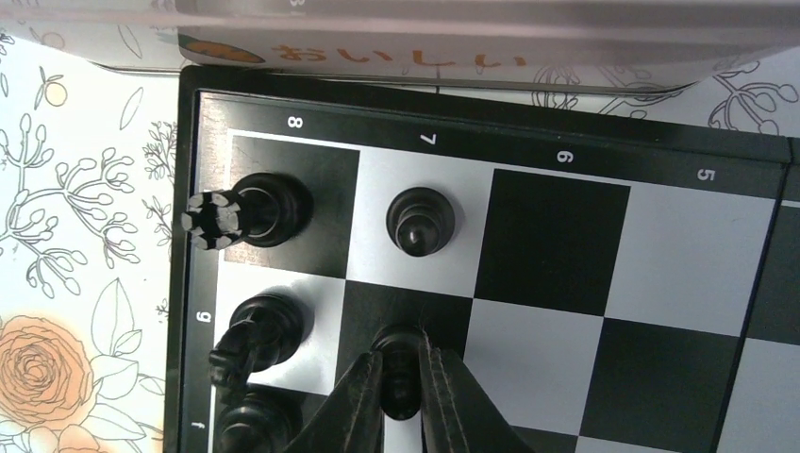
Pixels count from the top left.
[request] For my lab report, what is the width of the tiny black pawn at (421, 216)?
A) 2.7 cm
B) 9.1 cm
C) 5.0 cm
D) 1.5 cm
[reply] D
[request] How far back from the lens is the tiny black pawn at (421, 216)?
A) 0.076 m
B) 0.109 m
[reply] A
